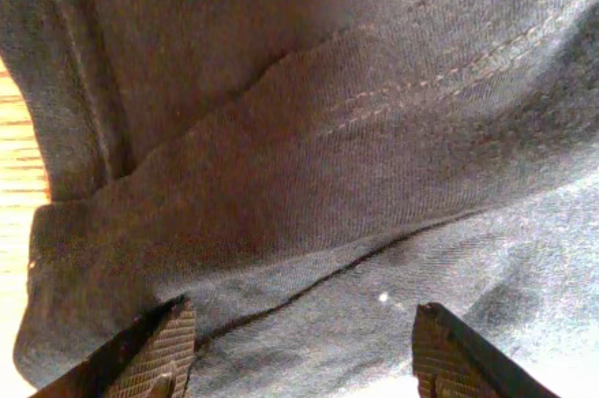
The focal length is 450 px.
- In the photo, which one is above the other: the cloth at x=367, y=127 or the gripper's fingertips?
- the cloth at x=367, y=127
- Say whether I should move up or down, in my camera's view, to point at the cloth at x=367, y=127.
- up
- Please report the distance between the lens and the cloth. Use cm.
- approximately 9.5 cm
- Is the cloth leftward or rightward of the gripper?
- right
